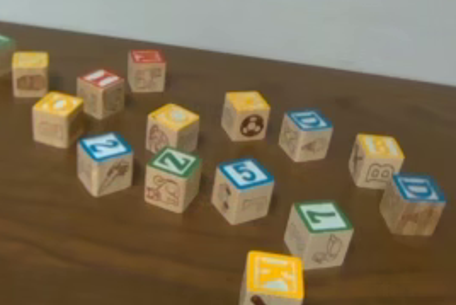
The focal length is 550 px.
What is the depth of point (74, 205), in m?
0.371
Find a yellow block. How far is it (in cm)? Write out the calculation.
Pixel: (276, 280)
Opposite edges: (247, 270), (301, 278)
Size in the image = sqrt((301 - 247)^2 + (278 - 270)^2) = 55 px
True size ≈ 2.9 cm
Depth = focal length * true size / size in the image = 550 * 2.9 / 55 = 29.0 cm
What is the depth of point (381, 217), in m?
0.394
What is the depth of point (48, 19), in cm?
62.4
